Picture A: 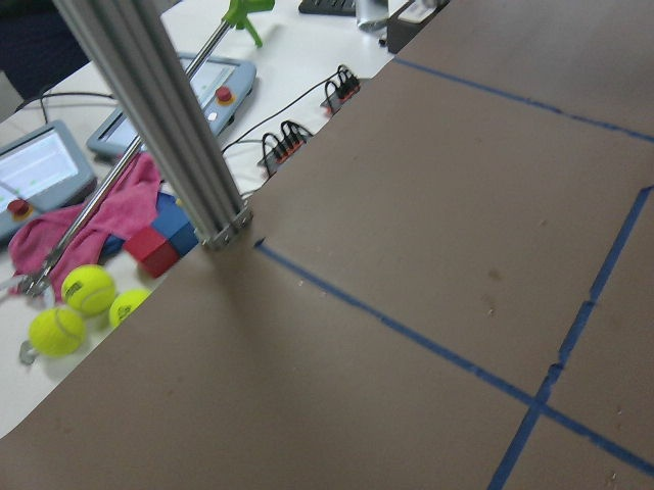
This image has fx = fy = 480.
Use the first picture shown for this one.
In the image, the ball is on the left.
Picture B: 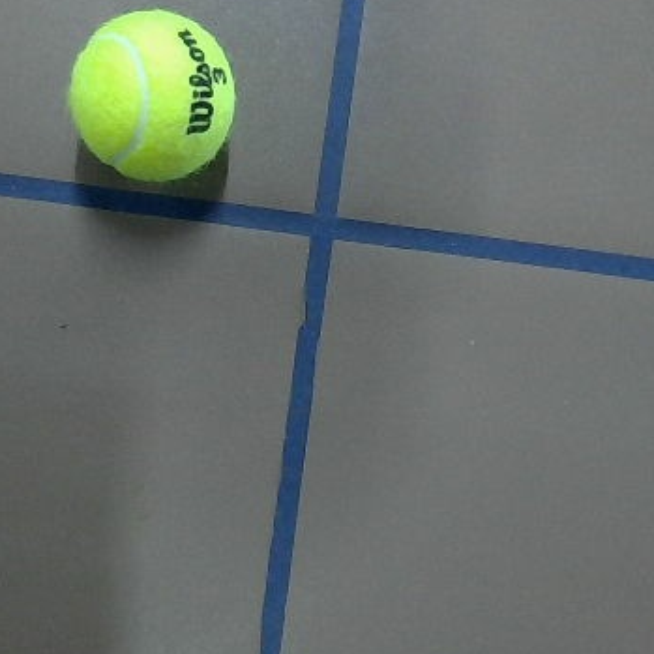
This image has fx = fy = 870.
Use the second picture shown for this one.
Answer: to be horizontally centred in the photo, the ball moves right.
